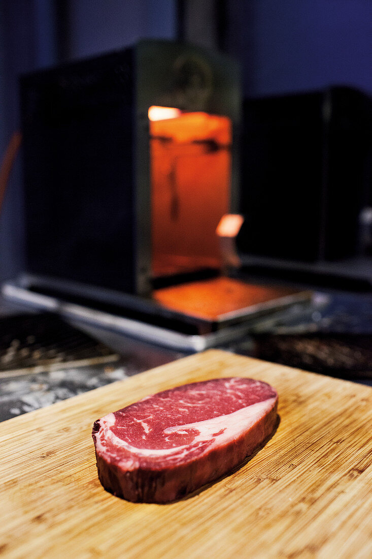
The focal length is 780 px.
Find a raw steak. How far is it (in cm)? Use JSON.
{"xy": [182, 437], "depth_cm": 71.6}
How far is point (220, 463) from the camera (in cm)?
70.4
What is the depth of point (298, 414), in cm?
78.7
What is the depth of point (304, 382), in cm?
84.2
